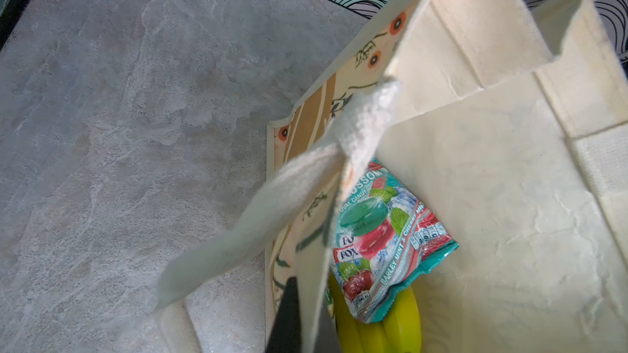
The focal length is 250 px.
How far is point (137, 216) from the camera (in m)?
0.284
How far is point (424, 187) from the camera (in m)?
0.253
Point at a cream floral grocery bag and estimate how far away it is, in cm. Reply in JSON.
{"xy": [517, 71], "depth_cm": 12.9}
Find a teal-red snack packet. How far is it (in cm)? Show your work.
Pixel: (393, 239)
Edge pixels: (336, 278), (419, 199)
Span in the image = √((419 − 336)² + (278 − 199)²) = 115 px
Physical span ≈ 11.7 cm
Distance = focal length × physical span ÷ span in the image = 250 × 11.7 ÷ 115 = 25.4 cm
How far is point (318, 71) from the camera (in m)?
0.443
